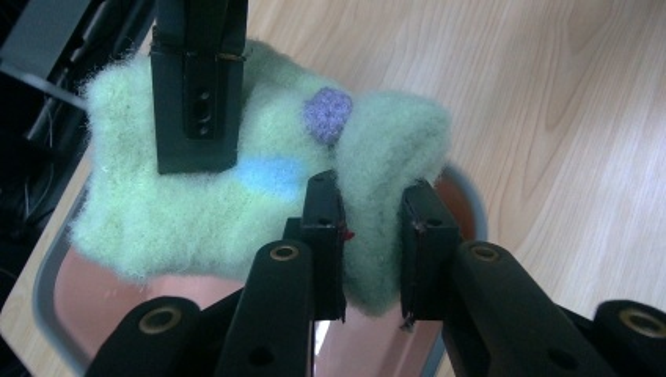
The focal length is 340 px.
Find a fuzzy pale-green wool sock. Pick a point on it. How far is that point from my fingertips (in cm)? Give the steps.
Where the fingertips would meet: pixel (362, 211), depth ≈ 11.4 cm
Fuzzy pale-green wool sock: pixel (187, 223), depth ≈ 10.8 cm
Ahead = object depth - fingertip depth = 10.8 - 11.4 = -0.6 cm
Right of the fingertips ≈ -5.6 cm
Down from the fingertips ≈ 0.4 cm
Straight-line distance = sqrt(ahead^2 + right^2 + down^2) = sqrt((-0.6)^2 + (-5.6)^2 + 0.4^2) = 5.6 cm
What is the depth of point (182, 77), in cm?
9.2
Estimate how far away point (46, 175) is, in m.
1.46
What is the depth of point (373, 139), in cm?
9.1
